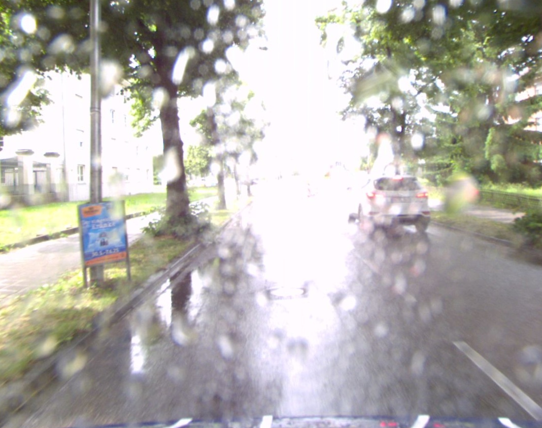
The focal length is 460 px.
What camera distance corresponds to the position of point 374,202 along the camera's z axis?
11.8 m

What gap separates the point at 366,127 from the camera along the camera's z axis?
21670mm

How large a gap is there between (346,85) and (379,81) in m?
1.65

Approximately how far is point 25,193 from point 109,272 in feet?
81.8

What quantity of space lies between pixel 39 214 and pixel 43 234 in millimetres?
8627

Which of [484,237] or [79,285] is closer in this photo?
[79,285]

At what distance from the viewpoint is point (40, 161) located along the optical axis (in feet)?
109

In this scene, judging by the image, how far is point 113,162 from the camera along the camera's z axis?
139 feet

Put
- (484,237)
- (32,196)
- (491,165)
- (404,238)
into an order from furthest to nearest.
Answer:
(491,165)
(32,196)
(404,238)
(484,237)

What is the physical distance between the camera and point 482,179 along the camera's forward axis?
31.3 meters

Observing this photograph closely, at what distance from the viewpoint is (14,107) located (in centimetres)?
1312

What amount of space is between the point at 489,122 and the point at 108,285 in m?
31.5

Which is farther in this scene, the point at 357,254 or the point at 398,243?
the point at 398,243

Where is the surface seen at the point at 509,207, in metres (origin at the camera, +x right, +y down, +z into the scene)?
(9.73, -0.30, 18.90)

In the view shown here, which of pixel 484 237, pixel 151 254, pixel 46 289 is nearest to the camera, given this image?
pixel 46 289

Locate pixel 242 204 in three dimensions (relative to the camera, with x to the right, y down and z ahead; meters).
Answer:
(-1.83, -0.71, 29.62)

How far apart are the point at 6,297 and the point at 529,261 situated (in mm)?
9184

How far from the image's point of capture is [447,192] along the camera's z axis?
26394mm

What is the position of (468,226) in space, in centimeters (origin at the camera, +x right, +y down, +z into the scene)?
(582, 34, 1372)

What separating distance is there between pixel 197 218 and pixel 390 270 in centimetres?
537

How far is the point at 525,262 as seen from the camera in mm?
9594

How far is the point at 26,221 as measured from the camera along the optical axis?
18.6 meters

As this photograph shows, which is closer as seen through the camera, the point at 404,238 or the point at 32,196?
the point at 404,238
